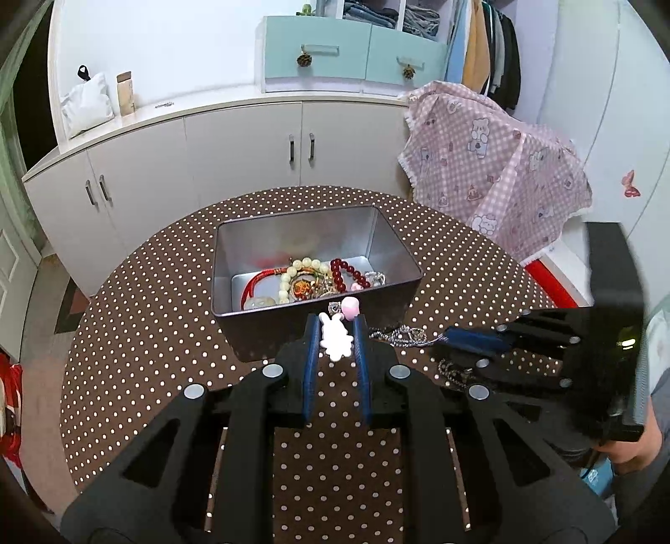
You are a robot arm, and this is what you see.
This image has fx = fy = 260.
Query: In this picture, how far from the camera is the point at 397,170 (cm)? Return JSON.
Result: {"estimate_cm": 100.1}
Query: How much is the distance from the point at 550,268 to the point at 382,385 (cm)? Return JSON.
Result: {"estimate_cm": 115.2}
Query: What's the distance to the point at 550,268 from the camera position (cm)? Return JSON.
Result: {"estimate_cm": 81.7}
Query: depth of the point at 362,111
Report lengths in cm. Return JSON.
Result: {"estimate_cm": 78.4}
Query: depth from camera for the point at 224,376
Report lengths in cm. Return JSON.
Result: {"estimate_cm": 16.9}
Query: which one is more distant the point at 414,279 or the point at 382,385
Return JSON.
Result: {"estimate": "point at 414,279"}
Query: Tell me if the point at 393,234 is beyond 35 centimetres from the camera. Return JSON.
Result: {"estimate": false}
